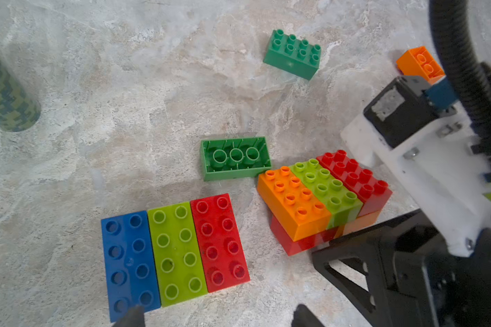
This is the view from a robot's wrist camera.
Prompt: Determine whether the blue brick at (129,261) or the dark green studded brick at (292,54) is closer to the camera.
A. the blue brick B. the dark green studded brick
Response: A

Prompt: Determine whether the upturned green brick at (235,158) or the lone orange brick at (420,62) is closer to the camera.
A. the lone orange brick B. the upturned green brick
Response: B

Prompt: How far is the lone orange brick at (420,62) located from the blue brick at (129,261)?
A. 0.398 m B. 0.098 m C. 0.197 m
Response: A

